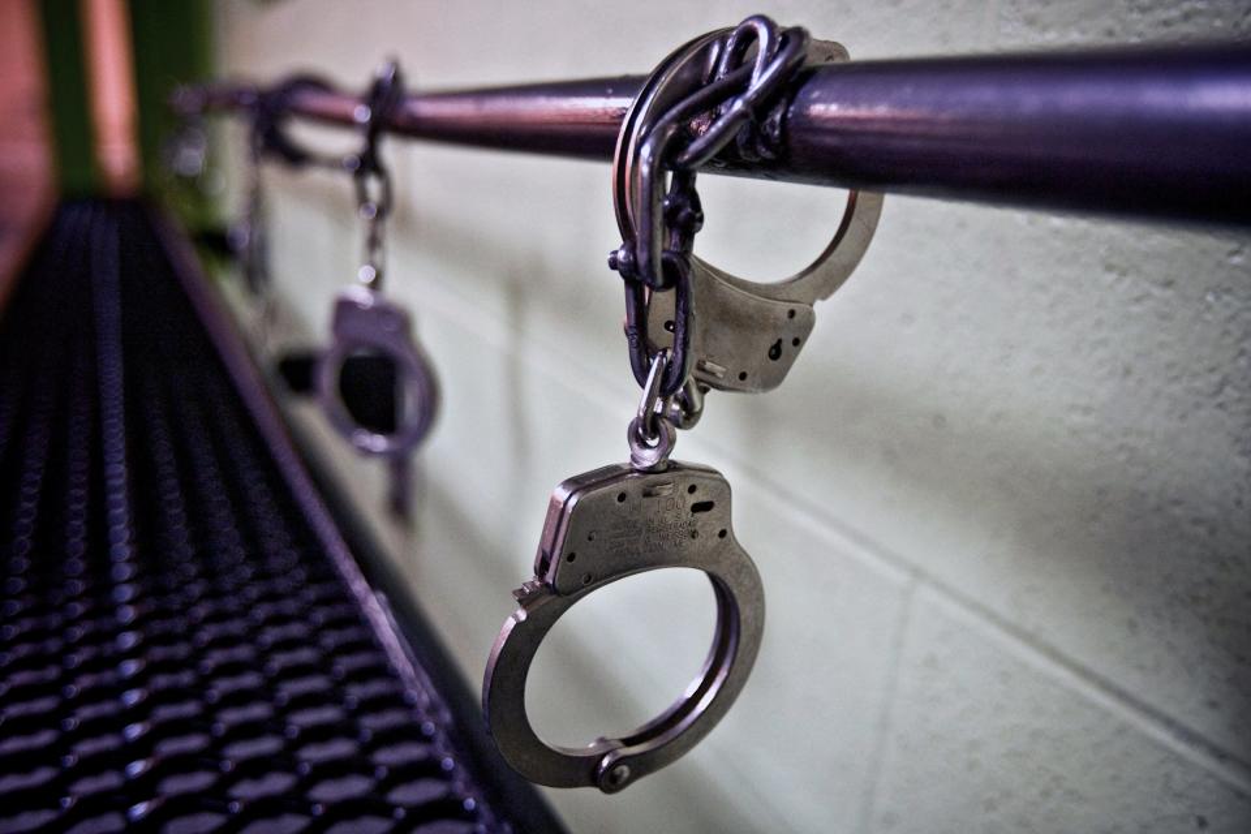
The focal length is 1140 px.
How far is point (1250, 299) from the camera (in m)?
0.35
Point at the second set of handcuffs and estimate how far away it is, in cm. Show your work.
Position in the image: (666, 365)
Edge pixels: (577, 782), (692, 42)
Size in pixels = sqrt((692 - 577)^2 + (782 - 42)^2) = 749 px
Real size: about 21.0 cm
Distance = focal length * real size / size in pixels = 1140 * 21.0 / 749 = 32.0 cm
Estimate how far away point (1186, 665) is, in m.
0.37
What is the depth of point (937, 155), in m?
0.26
